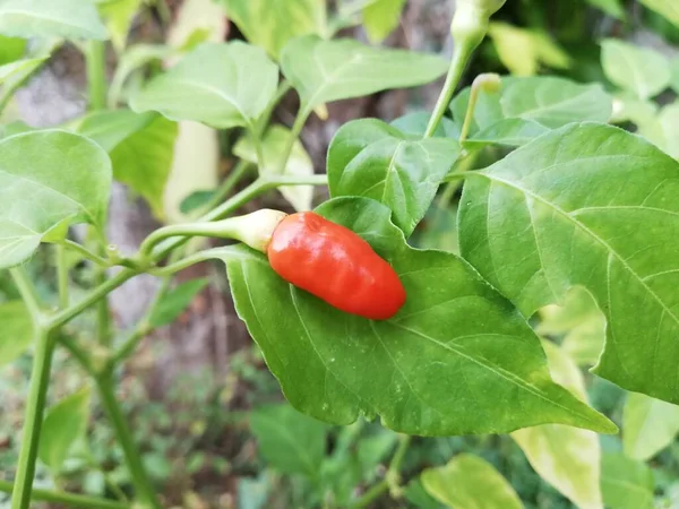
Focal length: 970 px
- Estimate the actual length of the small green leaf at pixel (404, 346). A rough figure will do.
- 75 mm
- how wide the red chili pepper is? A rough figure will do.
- 12 mm
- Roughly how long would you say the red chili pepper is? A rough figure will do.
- 24 mm
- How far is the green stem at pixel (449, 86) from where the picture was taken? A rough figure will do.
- 169 mm
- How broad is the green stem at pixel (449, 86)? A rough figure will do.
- 2 mm
